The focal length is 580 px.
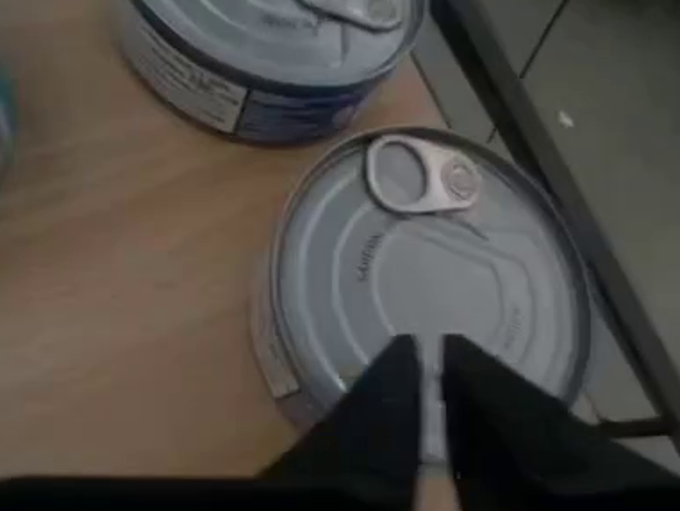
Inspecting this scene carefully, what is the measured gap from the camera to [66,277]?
0.471 feet

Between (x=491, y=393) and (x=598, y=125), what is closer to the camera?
(x=491, y=393)

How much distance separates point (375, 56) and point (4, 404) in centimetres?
12.4

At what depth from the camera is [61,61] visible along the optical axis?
0.163 metres

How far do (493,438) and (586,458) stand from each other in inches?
0.51

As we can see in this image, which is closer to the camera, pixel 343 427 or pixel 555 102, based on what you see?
pixel 343 427

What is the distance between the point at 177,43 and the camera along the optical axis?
14.2 centimetres

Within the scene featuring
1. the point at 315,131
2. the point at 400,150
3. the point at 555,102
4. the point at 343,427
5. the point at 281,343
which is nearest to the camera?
the point at 343,427

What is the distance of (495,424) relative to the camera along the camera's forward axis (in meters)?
0.071

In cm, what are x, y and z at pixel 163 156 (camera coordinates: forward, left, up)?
(16.1, 4.8, 2.7)

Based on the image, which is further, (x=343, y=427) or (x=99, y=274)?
(x=99, y=274)

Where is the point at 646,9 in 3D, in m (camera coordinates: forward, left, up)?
(1.956, -1.066, 0.851)

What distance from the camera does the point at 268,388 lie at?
0.488 feet

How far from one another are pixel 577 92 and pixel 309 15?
1757 mm

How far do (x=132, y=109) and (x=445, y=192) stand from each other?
0.291ft

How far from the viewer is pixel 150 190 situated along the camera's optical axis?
6.19 inches

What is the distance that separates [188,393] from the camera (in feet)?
0.473

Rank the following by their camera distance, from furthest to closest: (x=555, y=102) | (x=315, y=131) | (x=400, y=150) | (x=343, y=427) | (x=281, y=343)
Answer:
(x=555, y=102) → (x=315, y=131) → (x=400, y=150) → (x=281, y=343) → (x=343, y=427)

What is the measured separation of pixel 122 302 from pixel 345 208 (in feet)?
0.195

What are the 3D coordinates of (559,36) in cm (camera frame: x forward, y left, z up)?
(175.9, -67.9, 67.4)

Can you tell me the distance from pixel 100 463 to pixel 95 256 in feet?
0.161

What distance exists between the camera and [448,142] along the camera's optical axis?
0.517 feet

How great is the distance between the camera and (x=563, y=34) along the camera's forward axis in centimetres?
176.6
